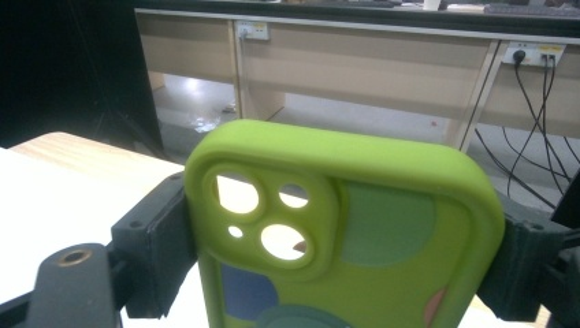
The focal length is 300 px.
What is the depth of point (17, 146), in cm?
49.1
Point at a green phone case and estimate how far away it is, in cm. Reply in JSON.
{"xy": [353, 242], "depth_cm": 7.5}
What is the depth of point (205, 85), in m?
2.66
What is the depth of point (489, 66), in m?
1.18
